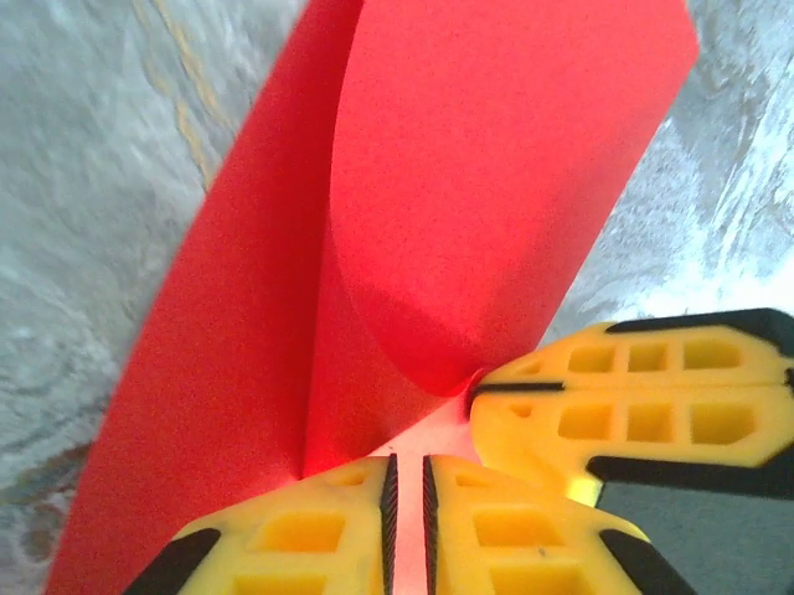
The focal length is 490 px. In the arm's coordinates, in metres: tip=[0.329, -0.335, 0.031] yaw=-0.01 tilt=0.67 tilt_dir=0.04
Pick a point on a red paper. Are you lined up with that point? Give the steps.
Red paper: pixel (343, 290)
Where the gripper would land if lowered vertically: (372, 446)
Offset right in the image: about -0.003 m
Offset up in the image: about 0.036 m
Image right, in the arm's axes = (cos(yaw), sin(yaw)) = (cos(-0.01), sin(-0.01)) = (1.000, -0.010)
Image up, in the arm's axes = (-sin(yaw), cos(yaw)) = (0.010, 1.000)
Move = offset right * image right + offset up * image up = -0.003 * (1.000, -0.010) + 0.036 * (0.010, 1.000) = (-0.003, 0.036) m
New position = tip + move = (0.329, -0.335) + (-0.003, 0.036) = (0.326, -0.299) m
Length of the move = sqrt((-0.003)^2 + 0.036^2) = 0.036 m
Lined up (within 0.02 m)? 0.036 >= 0.02, so no
